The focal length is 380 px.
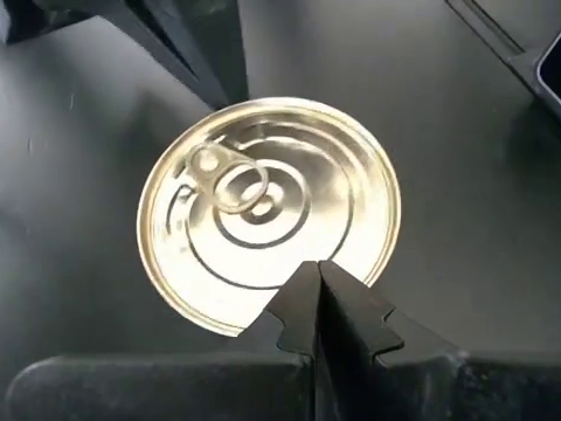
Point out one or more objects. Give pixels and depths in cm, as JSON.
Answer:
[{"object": "gold pull-tab lid", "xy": [265, 211], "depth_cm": 12.9}]

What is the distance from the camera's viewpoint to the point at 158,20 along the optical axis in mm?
126

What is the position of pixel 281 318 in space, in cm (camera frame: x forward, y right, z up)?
(7.0, 0.0, -2.0)

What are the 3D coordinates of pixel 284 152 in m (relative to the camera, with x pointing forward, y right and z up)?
(0.129, 0.001, 0.020)

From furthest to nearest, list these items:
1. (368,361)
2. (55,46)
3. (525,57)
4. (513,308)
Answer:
(55,46)
(525,57)
(513,308)
(368,361)

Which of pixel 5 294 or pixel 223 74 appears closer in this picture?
pixel 223 74

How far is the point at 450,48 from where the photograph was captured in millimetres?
201

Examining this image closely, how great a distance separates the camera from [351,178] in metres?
0.12

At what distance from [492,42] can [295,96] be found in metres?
0.11

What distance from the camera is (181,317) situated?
0.515ft

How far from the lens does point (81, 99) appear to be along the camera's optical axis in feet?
0.72

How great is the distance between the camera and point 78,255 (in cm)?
17.6

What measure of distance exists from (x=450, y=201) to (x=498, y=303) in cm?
4.6

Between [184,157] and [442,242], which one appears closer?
[184,157]

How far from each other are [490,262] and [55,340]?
18.3 cm

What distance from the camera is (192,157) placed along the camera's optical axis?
0.406 ft

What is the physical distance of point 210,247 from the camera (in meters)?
0.12

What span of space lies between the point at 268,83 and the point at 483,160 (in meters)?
0.12
